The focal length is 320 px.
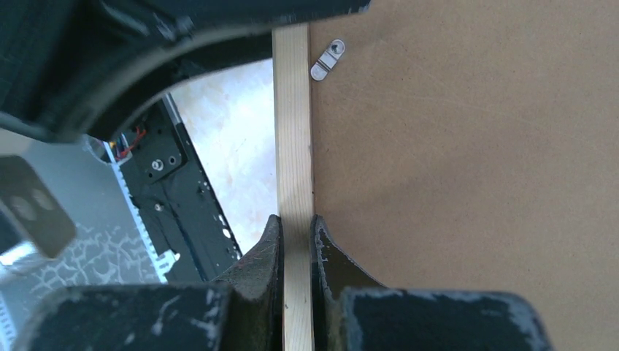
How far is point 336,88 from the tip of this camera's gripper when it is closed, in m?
0.078

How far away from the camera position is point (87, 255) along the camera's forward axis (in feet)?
1.480

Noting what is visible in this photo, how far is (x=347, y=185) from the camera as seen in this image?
0.185m

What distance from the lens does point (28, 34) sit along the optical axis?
7.4 cm

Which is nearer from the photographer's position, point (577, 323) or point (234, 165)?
point (577, 323)

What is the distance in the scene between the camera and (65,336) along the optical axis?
30 mm

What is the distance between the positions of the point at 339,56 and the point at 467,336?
167 millimetres

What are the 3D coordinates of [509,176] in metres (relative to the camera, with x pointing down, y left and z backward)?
(-0.001, -0.118, -0.186)

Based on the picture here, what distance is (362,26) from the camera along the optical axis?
17.3 centimetres

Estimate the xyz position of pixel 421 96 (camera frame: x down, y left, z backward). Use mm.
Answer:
(-46, -64, -179)

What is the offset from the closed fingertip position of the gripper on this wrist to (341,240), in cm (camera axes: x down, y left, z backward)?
(1.7, -2.3, -4.0)

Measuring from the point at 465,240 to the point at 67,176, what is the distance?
522 millimetres

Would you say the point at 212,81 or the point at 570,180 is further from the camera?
the point at 212,81

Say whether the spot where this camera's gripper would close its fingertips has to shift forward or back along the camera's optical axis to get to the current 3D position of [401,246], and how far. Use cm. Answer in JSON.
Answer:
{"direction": "forward", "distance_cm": 4.2}

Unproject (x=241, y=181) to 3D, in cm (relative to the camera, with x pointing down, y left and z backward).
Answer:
(0.5, 7.8, -36.3)

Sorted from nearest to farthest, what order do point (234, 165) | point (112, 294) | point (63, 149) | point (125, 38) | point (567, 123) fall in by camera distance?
point (112, 294) → point (125, 38) → point (567, 123) → point (234, 165) → point (63, 149)

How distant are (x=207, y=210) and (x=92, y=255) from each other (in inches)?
8.39

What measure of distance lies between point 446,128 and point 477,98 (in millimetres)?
24

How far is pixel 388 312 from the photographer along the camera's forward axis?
32 mm

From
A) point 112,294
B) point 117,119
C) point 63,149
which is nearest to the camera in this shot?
point 112,294

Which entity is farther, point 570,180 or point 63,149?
point 63,149

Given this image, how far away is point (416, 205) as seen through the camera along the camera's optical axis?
187 mm

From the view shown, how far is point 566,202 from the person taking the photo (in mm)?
188

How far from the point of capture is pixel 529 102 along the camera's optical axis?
180 millimetres

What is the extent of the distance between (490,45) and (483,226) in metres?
0.104

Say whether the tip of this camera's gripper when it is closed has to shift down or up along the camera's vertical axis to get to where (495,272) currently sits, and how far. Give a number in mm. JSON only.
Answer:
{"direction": "down", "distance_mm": 38}

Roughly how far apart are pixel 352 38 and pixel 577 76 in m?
0.130
